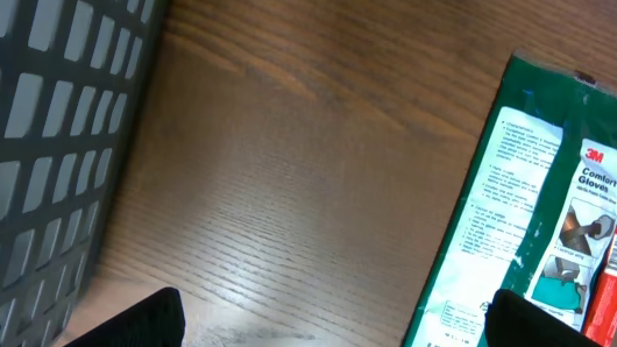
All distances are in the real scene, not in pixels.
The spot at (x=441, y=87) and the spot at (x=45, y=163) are 25.7 cm apart.
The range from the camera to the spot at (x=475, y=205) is 28.7 cm.
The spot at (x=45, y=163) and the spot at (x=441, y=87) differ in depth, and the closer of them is the spot at (x=45, y=163).
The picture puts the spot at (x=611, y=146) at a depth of 28.1 cm.
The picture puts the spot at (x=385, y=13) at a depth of 28.6 cm.
